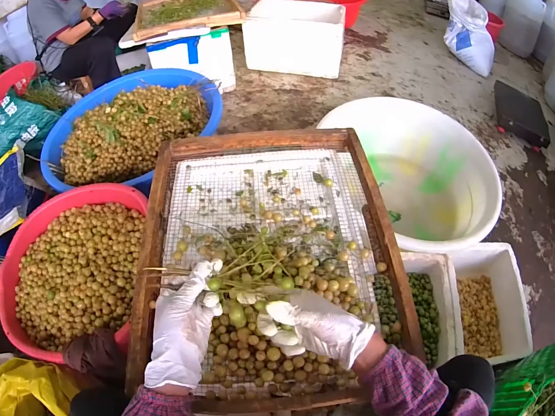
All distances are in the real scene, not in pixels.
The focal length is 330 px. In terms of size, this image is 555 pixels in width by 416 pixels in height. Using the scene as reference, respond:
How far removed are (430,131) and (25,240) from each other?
117.5cm

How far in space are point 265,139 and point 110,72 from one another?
2.628 ft

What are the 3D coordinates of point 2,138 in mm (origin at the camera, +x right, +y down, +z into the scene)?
(-1061, -278, 906)

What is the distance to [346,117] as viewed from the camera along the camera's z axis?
979 millimetres

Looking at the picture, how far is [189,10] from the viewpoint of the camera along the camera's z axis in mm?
1093

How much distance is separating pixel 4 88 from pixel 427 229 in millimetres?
1761

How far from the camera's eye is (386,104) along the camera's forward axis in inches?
37.79

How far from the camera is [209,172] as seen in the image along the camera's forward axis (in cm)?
65.5

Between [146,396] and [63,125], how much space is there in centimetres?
101.8

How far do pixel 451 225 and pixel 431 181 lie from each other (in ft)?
0.511

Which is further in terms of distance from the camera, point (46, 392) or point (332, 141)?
point (332, 141)

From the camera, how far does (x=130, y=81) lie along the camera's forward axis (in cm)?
94.4

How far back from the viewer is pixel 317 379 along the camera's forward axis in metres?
0.416

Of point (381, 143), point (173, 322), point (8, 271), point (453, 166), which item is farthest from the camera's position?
point (381, 143)

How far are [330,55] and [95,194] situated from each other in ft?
3.270

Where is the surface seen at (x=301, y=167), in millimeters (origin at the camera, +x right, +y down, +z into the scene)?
(50, -83, 667)

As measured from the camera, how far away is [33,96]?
0.993 metres

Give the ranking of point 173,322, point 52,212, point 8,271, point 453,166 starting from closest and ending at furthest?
point 173,322, point 8,271, point 52,212, point 453,166

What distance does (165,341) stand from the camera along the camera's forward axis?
11.64 inches

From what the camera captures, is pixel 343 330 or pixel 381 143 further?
pixel 381 143

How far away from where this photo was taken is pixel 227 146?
67.4cm

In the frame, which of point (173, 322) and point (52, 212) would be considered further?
point (52, 212)

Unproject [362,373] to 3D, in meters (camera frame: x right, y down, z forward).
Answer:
(0.100, 0.187, 0.328)
